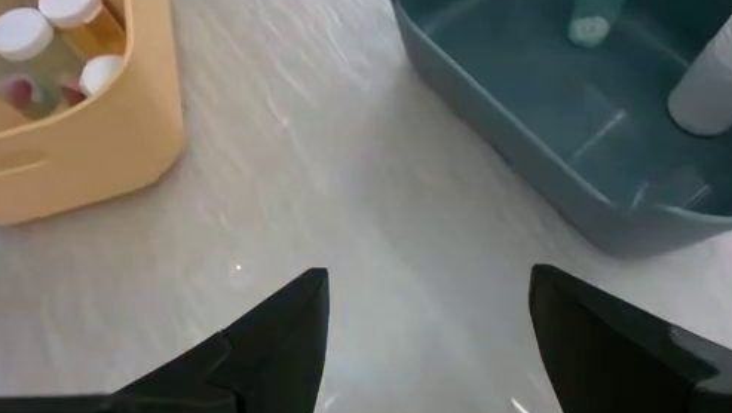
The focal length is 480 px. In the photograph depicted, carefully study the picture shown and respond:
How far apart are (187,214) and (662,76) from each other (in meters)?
0.260

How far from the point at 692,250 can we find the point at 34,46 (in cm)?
31.8

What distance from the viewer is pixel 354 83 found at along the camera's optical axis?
279 millimetres

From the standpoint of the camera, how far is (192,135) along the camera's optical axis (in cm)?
27.9

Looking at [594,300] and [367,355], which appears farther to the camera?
[367,355]

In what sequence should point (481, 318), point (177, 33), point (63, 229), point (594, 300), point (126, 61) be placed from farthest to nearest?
1. point (177, 33)
2. point (63, 229)
3. point (481, 318)
4. point (126, 61)
5. point (594, 300)

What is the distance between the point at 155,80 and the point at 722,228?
224 millimetres

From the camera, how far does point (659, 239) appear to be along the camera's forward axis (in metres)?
0.176

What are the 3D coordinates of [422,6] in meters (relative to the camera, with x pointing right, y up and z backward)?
(0.031, 0.110, -0.265)

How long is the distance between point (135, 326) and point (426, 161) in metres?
0.163

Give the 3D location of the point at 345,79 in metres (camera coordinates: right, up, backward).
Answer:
(-0.012, 0.073, -0.281)

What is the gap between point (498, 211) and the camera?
23.3cm

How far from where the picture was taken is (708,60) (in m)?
0.203

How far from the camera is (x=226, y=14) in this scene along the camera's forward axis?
31.8cm

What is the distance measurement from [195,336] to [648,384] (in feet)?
0.674

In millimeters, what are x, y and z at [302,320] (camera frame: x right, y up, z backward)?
(-11, -19, -83)

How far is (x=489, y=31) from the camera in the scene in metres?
0.274

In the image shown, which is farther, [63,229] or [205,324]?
[63,229]

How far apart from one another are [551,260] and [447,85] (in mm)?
98

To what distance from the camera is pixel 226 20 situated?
31.6cm

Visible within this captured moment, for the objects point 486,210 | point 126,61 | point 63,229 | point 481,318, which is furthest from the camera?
point 63,229

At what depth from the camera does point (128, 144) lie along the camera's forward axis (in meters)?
0.215

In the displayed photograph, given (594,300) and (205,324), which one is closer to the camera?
(594,300)
